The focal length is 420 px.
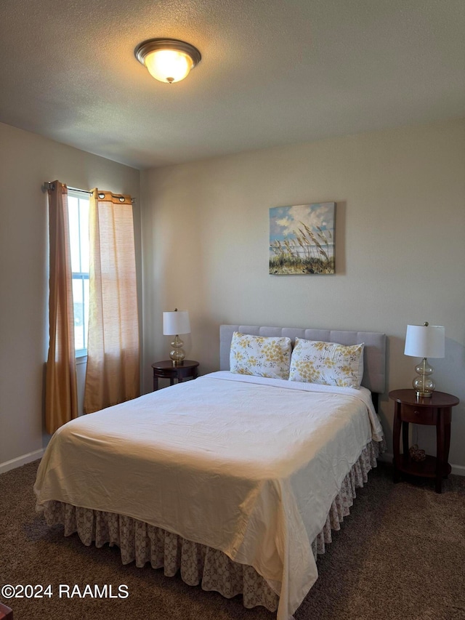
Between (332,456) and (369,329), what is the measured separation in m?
1.51

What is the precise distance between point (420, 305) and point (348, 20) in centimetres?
211

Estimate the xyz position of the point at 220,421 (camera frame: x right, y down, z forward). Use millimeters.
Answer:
(-71, 656, 2488)

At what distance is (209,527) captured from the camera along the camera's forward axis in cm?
191

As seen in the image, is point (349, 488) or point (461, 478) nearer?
point (349, 488)

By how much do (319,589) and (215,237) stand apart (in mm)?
3096

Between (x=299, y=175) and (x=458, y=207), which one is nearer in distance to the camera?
(x=458, y=207)

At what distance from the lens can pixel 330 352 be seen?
3.38 meters

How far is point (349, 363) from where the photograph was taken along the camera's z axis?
3.29 m

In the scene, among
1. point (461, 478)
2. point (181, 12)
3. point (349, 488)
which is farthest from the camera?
point (461, 478)

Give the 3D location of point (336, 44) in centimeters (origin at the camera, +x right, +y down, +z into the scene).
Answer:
(54, -137, 218)

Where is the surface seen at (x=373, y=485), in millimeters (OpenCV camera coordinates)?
(1022, 1272, 3051)

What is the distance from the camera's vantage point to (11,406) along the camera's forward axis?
337 centimetres

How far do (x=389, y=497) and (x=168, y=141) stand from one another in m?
3.29

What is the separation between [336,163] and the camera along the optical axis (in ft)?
11.8

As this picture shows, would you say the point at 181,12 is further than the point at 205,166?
No

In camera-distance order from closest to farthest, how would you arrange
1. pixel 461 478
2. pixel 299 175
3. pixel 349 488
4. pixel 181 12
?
pixel 181 12 → pixel 349 488 → pixel 461 478 → pixel 299 175

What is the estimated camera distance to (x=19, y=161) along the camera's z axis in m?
3.37

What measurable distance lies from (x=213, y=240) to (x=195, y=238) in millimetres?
223

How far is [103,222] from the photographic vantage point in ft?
13.3

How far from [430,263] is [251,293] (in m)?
1.58

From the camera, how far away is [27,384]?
3.48m

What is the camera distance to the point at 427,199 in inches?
129
